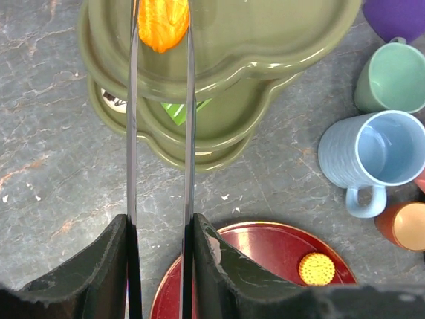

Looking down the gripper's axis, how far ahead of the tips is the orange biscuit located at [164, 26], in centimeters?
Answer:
12.4 cm
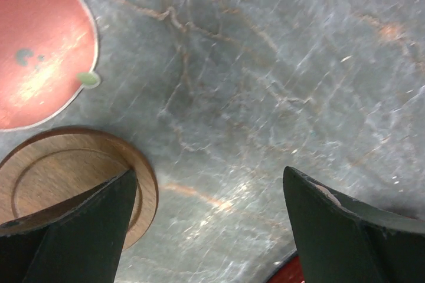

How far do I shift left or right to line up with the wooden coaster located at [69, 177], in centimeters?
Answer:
7.8 cm to the left
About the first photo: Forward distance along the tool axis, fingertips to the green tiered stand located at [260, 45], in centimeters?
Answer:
12.0 cm
